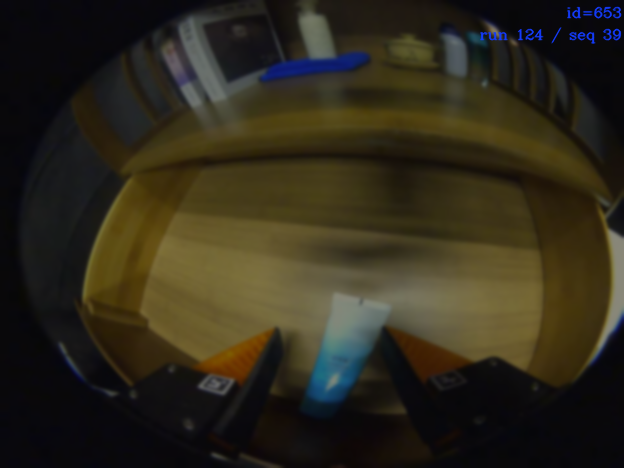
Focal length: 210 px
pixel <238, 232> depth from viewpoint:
23.2cm
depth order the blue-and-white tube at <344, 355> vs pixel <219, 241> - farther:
pixel <219, 241>
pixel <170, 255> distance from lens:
24.2cm
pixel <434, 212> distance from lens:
18.9cm
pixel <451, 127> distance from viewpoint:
8.7cm
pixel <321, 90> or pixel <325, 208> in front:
pixel <321, 90>
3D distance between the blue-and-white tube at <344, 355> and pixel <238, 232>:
18.0cm
